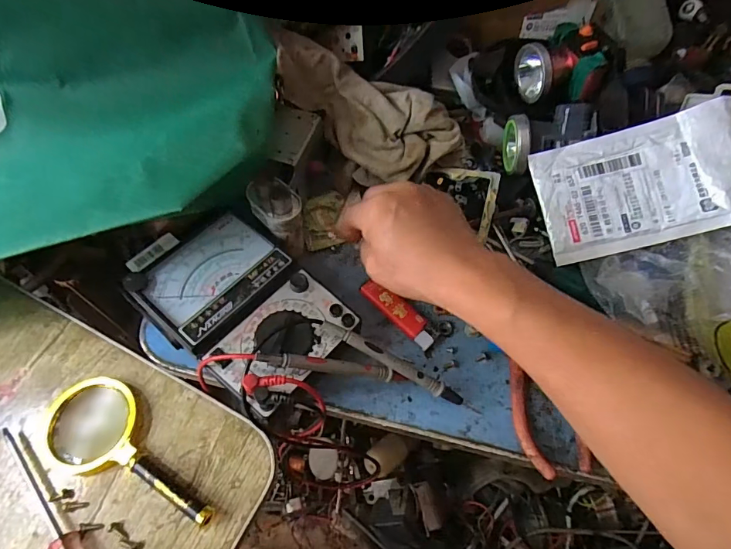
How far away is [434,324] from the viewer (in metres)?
0.393

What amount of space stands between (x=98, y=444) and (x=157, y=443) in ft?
0.134

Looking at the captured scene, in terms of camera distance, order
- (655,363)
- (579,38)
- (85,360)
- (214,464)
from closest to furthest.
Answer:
(655,363) < (214,464) < (85,360) < (579,38)

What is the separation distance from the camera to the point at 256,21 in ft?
1.324

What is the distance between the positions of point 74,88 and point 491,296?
40.7 centimetres

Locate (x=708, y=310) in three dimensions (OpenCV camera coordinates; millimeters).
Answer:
(291, 30, 369)

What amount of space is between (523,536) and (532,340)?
0.501m

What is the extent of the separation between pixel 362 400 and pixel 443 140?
0.258 m

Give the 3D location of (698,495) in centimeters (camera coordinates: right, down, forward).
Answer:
(16.8, 11.1, 21.9)

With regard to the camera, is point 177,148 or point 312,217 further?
point 312,217

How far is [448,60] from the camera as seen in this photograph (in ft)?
1.563

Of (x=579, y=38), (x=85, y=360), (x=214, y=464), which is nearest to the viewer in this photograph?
(x=214, y=464)

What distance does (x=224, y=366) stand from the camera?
0.328 meters

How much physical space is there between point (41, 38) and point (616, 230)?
527 millimetres

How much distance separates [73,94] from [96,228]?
17.8 centimetres

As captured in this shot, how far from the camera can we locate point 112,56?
391 millimetres

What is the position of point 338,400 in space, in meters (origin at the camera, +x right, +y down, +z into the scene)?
(-0.022, 0.103, 0.355)

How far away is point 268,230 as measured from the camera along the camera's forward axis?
0.386 meters

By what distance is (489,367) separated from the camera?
0.377 metres

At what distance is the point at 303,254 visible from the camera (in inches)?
16.53

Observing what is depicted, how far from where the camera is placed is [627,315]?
36.0cm

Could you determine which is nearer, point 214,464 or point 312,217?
point 214,464

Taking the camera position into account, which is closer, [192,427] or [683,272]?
[192,427]
